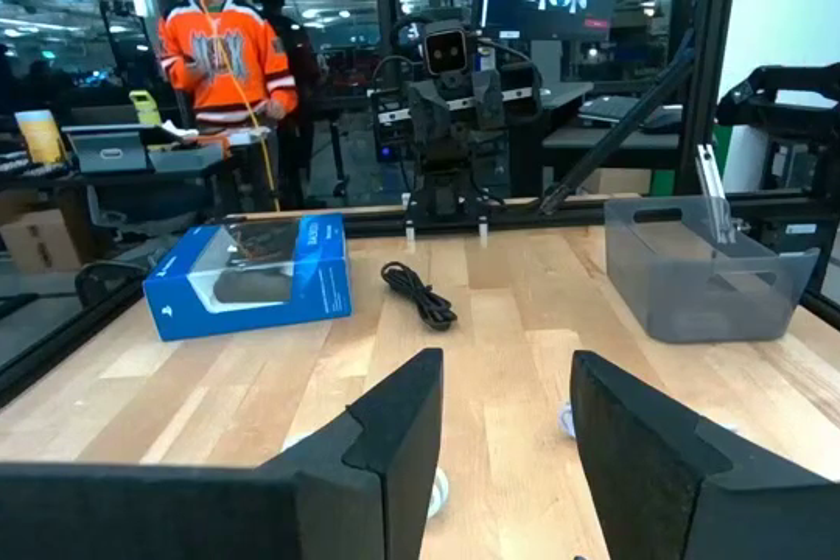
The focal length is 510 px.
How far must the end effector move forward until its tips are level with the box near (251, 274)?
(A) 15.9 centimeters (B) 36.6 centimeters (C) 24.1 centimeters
B
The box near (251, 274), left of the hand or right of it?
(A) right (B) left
B
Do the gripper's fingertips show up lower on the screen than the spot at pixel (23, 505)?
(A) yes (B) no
B
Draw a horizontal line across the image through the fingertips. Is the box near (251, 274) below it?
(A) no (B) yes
A
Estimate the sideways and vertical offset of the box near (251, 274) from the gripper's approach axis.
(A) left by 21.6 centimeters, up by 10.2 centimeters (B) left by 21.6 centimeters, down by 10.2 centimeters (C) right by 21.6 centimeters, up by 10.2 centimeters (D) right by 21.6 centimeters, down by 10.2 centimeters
B
